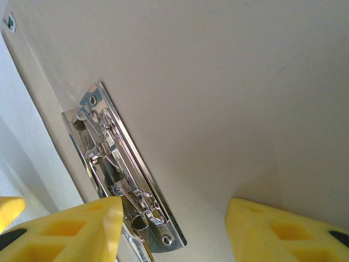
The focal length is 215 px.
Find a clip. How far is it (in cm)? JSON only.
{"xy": [123, 174], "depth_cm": 12.4}
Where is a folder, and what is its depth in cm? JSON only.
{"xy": [229, 82], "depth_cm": 8.0}
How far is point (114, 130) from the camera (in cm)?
12.1
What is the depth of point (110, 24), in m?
0.109
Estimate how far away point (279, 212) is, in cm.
7.6
